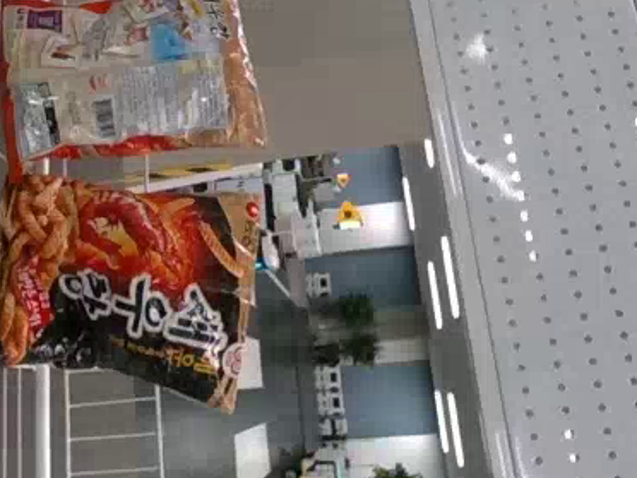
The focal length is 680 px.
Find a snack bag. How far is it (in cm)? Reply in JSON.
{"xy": [132, 283], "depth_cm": 49.7}
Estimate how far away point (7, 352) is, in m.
0.465
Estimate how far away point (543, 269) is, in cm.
50.3
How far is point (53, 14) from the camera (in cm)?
56.8
